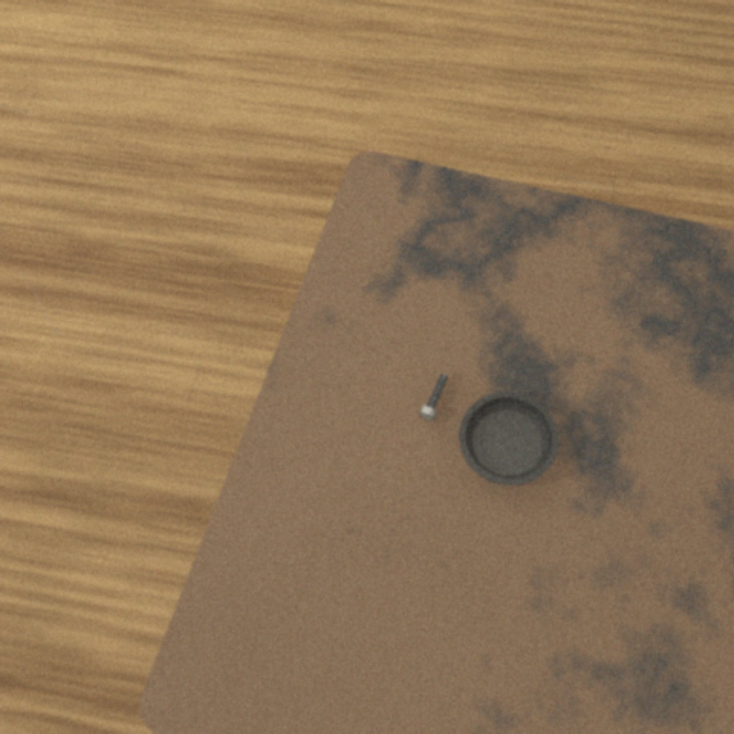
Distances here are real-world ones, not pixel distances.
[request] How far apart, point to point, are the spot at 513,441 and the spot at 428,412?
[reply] 0.047 m.
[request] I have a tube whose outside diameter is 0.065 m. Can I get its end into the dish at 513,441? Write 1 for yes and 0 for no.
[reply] 0
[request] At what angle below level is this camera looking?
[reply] 64 deg.
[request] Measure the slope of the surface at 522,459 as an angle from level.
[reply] 0 deg.
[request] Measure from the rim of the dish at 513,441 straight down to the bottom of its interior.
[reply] 0.008 m.
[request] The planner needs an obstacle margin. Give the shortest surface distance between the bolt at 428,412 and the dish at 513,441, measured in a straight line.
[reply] 0.015 m.
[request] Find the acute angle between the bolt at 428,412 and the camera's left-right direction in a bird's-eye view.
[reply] 66 deg.
